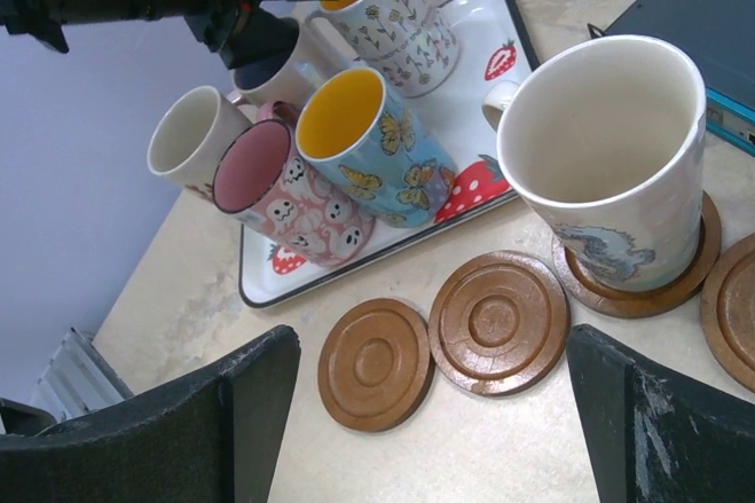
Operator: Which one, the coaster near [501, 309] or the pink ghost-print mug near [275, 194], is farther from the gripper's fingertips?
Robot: pink ghost-print mug
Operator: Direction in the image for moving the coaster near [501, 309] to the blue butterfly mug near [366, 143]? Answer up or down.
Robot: up
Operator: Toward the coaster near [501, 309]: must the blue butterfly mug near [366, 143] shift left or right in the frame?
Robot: right
